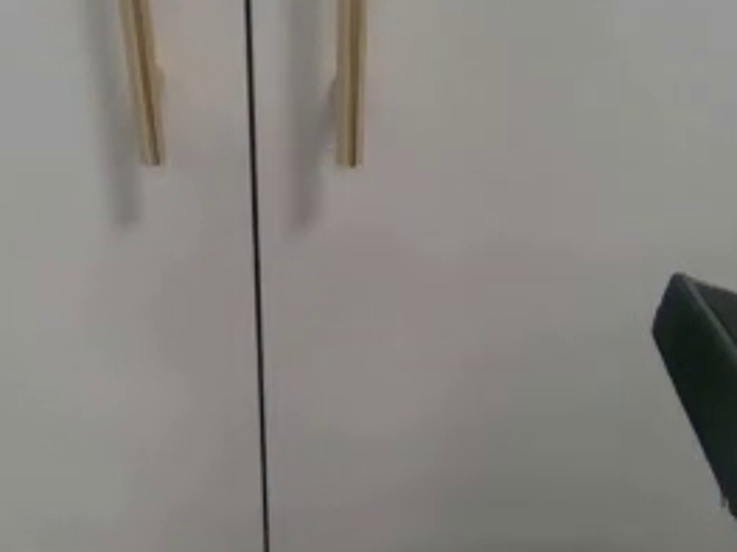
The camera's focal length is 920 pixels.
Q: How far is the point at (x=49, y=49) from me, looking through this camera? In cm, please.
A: 35.2 centimeters
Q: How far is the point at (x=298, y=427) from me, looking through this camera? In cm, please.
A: 48.2 centimeters
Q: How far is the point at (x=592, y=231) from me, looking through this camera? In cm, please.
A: 42.9 centimeters
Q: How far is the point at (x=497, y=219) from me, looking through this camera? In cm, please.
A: 41.9 centimeters
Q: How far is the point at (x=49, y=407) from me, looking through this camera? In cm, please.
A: 45.6 centimeters
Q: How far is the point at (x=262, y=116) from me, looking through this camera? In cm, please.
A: 37.9 centimeters
